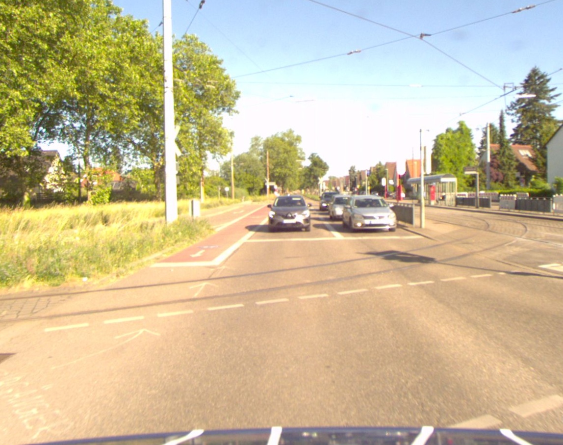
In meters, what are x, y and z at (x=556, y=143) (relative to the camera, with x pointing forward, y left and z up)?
(53.05, -32.58, 9.41)

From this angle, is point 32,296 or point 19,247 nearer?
point 32,296

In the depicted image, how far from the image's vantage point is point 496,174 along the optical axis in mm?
72510

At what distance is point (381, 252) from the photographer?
489 inches

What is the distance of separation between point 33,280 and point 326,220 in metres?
20.6

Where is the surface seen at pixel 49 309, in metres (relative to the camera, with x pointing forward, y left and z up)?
(7.06, 3.67, -1.37)

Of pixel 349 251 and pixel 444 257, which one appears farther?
pixel 349 251

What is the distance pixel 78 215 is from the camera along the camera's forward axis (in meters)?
24.1

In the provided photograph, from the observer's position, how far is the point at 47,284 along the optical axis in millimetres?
8118

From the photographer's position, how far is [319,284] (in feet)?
27.4

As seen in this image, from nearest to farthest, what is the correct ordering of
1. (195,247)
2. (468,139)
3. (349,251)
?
(349,251) → (195,247) → (468,139)

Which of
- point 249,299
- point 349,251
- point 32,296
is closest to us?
point 249,299

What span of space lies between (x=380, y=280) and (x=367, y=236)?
8091 millimetres

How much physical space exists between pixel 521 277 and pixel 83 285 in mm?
8300

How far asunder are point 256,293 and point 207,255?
5347 mm

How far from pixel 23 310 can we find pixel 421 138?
15325 mm

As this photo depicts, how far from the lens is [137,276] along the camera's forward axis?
9720 millimetres

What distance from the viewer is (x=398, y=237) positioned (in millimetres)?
16005

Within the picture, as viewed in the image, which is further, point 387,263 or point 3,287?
point 387,263

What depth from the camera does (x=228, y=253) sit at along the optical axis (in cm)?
1320

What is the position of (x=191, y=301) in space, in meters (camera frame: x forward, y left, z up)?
(7.46, 1.50, -1.29)

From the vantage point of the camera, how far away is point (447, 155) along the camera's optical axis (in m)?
73.2

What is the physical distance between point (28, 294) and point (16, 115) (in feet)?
70.7
